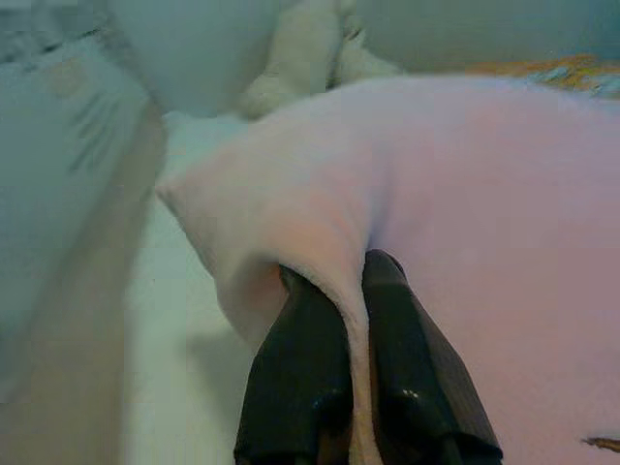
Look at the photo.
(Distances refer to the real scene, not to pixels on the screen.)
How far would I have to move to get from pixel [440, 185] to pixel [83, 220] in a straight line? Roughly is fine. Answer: 45 centimeters
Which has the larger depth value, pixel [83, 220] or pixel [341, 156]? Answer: pixel [83, 220]
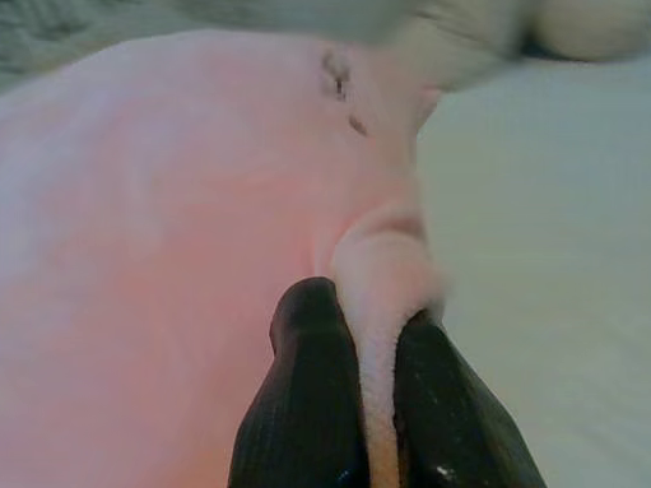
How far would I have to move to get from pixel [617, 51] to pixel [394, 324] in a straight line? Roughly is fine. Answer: 102 centimeters
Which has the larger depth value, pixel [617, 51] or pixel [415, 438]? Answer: pixel [617, 51]
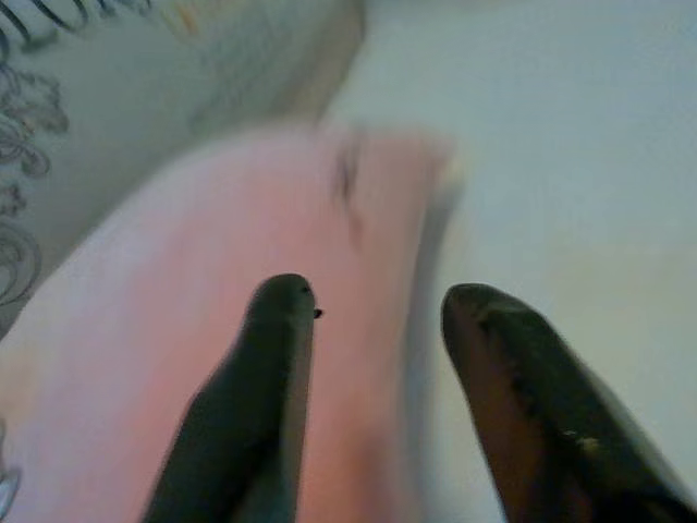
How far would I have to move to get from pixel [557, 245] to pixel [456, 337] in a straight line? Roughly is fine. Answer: 28 centimeters
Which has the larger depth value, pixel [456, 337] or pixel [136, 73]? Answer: pixel [136, 73]
